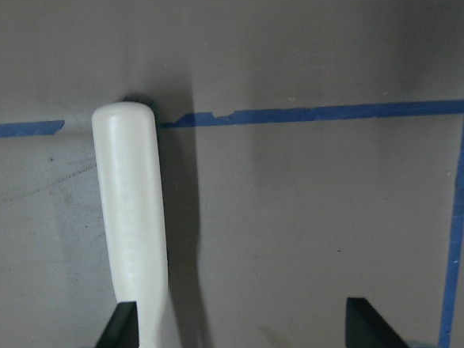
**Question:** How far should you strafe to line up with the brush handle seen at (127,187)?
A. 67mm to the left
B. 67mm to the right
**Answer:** A

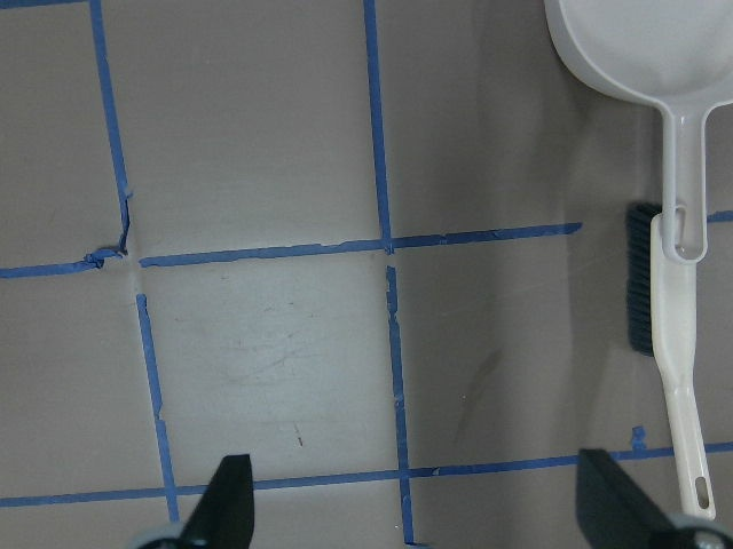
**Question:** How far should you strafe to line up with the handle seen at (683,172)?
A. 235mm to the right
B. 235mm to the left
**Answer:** A

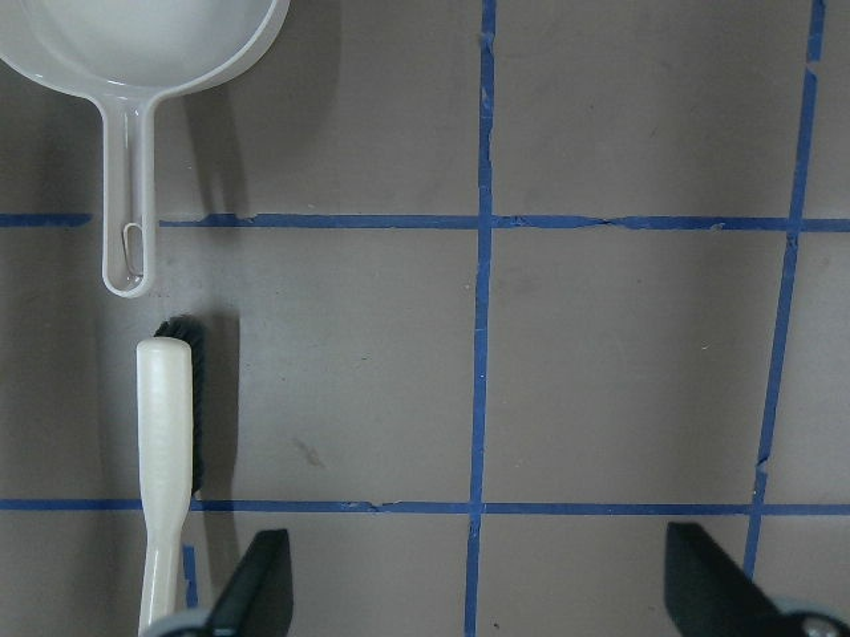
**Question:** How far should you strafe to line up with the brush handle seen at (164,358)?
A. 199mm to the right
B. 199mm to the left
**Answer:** B

